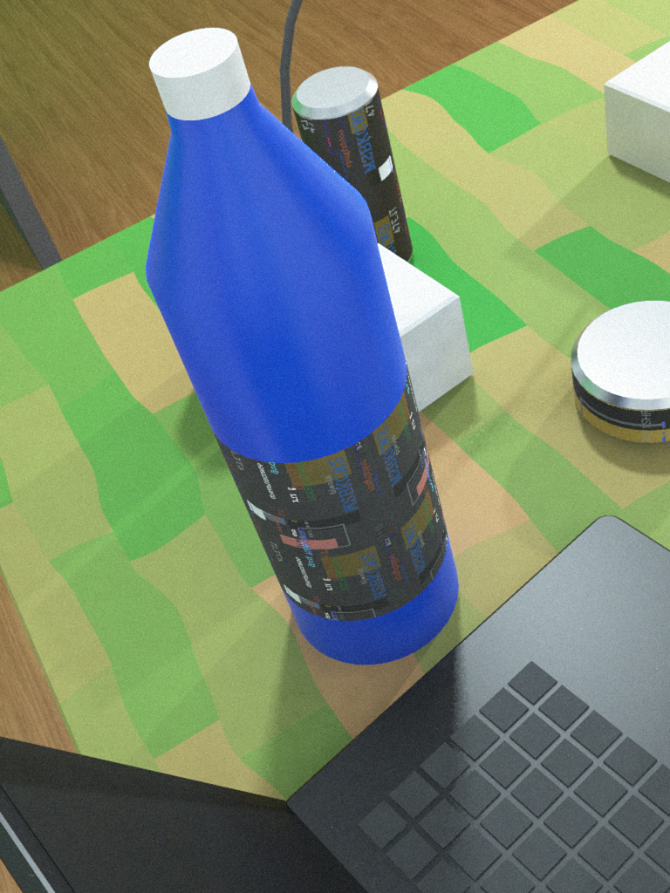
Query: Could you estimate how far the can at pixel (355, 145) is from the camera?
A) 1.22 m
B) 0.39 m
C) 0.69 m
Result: C
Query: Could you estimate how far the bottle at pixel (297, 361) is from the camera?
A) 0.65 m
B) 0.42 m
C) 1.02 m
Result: B
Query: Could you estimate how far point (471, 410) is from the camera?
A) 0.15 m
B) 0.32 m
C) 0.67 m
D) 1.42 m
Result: C
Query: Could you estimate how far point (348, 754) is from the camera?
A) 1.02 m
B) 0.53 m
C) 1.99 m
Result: B
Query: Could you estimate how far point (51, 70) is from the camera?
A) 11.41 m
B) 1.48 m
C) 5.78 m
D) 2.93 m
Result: D
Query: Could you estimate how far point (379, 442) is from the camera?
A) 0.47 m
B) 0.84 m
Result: A
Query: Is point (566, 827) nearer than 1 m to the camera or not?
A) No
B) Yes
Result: B
